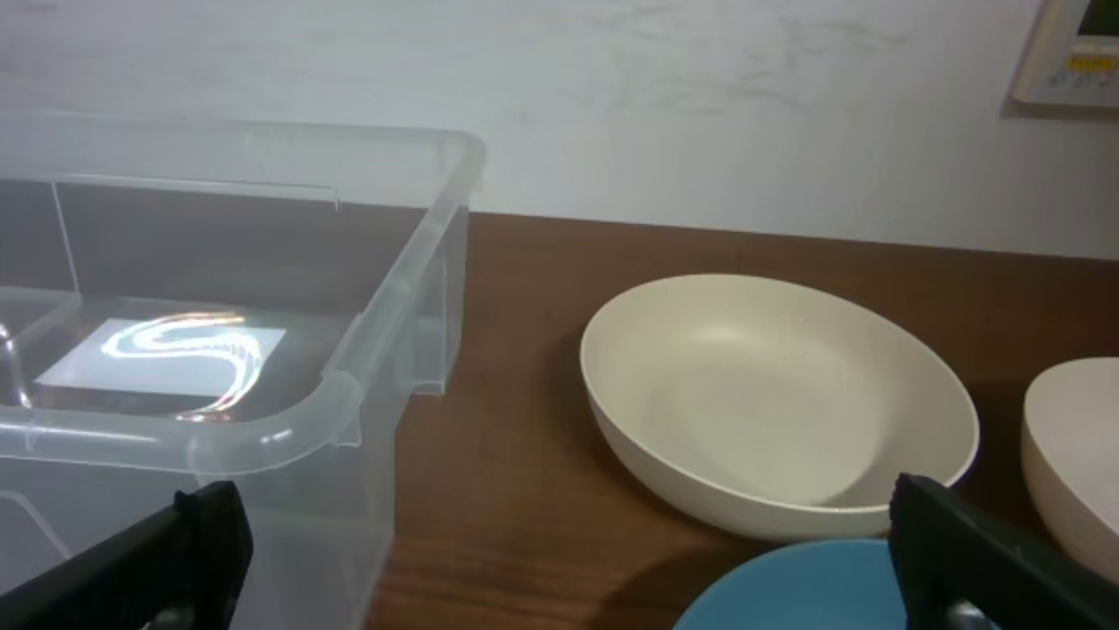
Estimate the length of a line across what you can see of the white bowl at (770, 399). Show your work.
True size ≈ 18.8 cm
Opposite edges: (582, 347), (962, 473)
Apparent size = √((962 − 582)² + (473 − 347)²) = 400 px
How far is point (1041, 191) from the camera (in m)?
0.573
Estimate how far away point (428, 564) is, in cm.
28.1
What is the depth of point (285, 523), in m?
0.194
